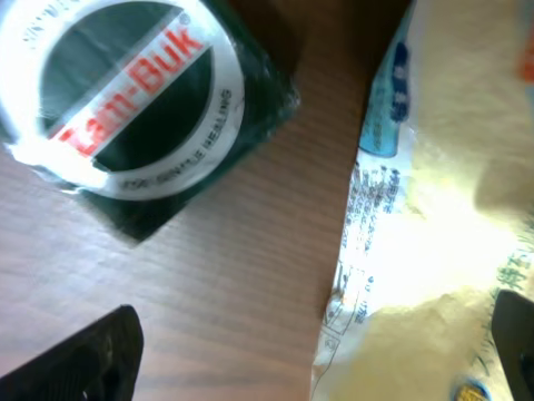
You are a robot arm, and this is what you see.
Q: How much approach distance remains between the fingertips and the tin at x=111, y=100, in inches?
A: Approx. 0.8 inches.
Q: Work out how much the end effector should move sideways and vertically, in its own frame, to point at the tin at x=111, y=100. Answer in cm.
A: Shift 4.9 centimeters left and 5.6 centimeters up.
